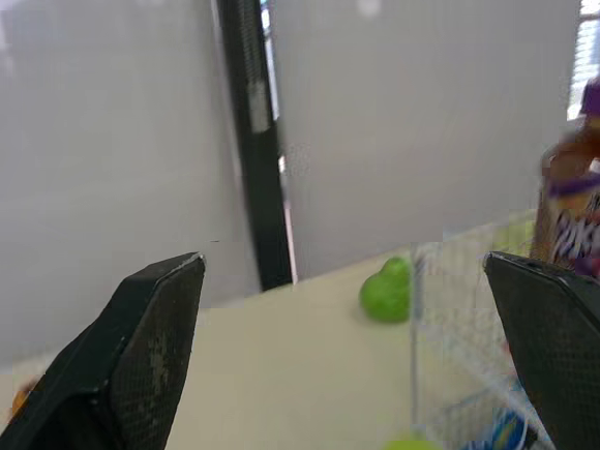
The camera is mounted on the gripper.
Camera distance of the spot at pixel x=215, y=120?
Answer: Close to 62.3 cm.
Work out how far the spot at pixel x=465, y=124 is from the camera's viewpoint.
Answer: Its depth is about 80.1 cm.
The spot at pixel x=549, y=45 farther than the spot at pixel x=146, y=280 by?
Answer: It's 75.1 cm deeper.
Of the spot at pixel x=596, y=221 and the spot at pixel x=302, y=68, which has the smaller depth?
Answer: It's the spot at pixel x=596, y=221.
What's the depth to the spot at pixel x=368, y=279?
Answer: The depth is 55.7 cm.
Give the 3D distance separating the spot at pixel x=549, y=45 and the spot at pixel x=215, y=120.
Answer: 71.4 cm or so.
